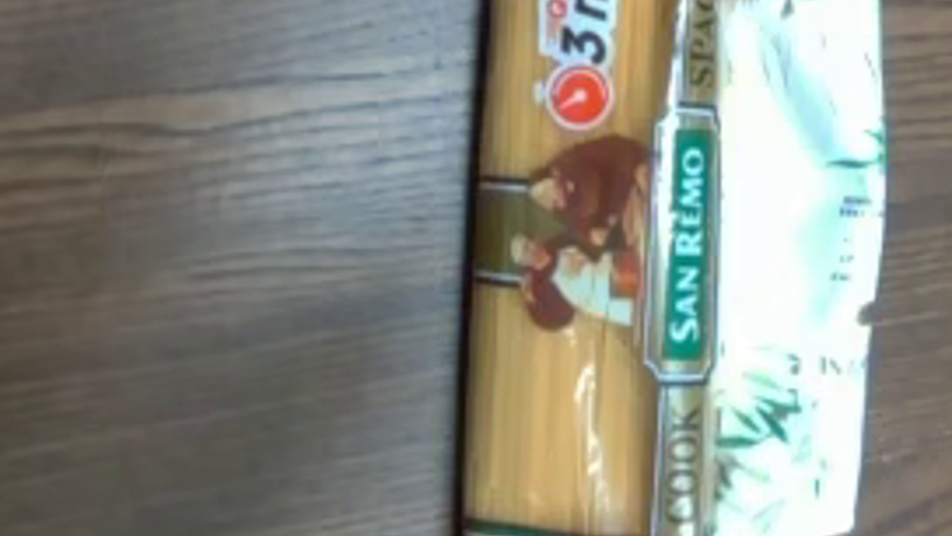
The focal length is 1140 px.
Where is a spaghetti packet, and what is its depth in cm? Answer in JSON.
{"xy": [589, 474], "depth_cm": 33.6}
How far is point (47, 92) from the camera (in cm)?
33.5
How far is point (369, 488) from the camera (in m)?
0.358
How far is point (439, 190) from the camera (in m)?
0.363
